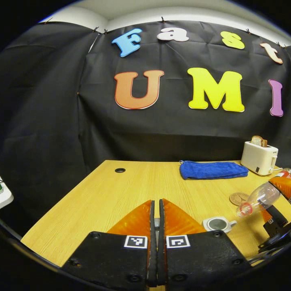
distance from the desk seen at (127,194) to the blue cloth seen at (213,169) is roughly 39.2 cm
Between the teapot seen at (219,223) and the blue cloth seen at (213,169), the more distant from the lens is the blue cloth.
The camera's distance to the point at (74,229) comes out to 22.1 cm.
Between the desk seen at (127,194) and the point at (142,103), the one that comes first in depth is the desk seen at (127,194).
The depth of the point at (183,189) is 43.1 cm.
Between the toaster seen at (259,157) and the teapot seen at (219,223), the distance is 49.7 cm.
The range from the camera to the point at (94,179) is 51.3 cm.
